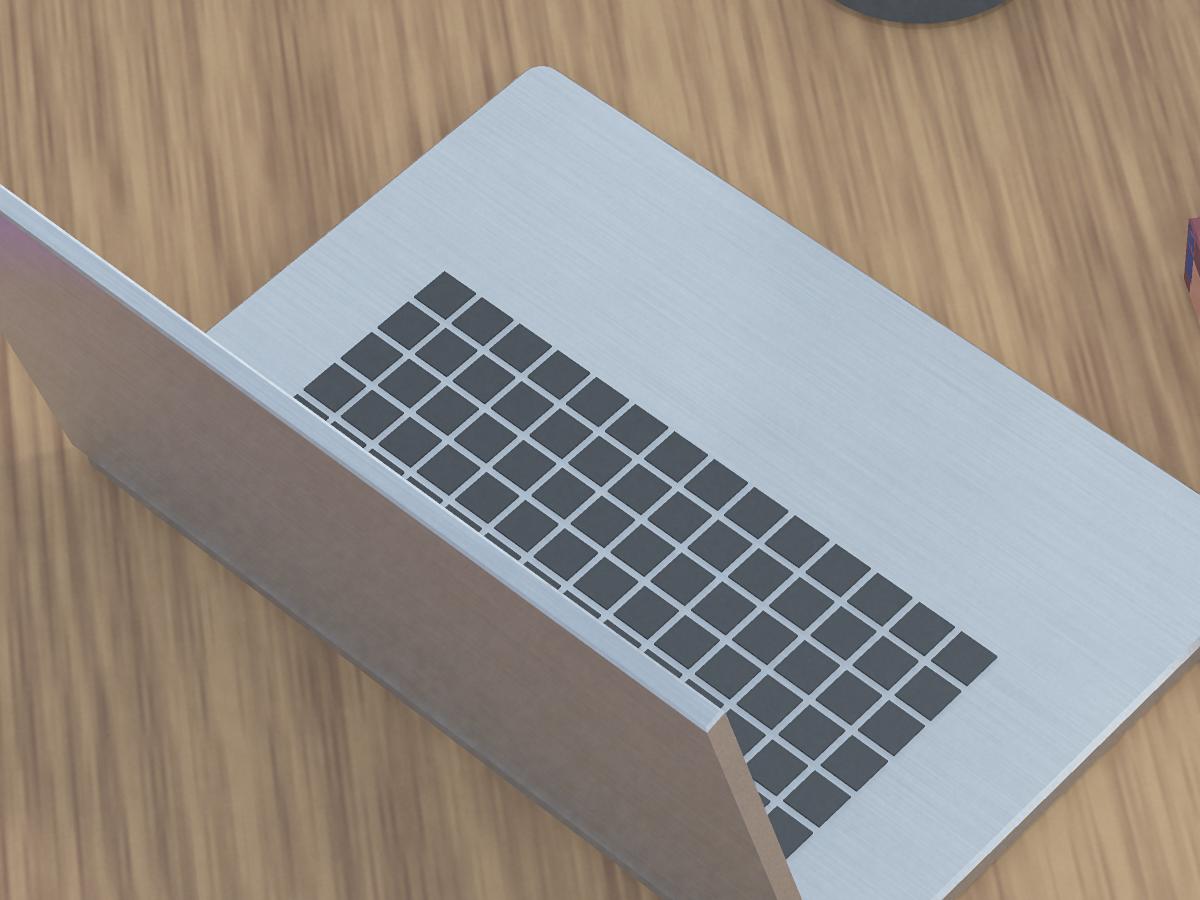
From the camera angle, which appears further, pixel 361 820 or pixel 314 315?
pixel 314 315

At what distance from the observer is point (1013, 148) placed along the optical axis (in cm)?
173.7

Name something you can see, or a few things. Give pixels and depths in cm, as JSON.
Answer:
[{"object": "laptop", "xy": [661, 486], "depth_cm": 163.0}]

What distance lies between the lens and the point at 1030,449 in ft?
5.361

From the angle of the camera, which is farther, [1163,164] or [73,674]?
[1163,164]

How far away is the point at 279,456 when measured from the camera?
1428mm

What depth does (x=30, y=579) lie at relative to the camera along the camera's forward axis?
1634mm

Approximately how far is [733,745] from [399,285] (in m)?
0.408

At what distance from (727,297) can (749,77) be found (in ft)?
0.393

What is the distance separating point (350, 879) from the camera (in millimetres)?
1551

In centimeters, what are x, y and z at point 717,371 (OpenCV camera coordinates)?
(4.2, -2.8, 166.2)

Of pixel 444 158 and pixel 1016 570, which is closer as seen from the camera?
pixel 1016 570

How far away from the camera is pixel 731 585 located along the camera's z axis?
1.604m

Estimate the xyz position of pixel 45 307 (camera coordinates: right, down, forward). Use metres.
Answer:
(-0.180, -0.046, 1.504)

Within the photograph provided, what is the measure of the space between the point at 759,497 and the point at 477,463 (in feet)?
0.332

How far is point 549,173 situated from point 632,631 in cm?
21.3

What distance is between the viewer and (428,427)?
1.653m

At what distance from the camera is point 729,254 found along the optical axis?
1696mm
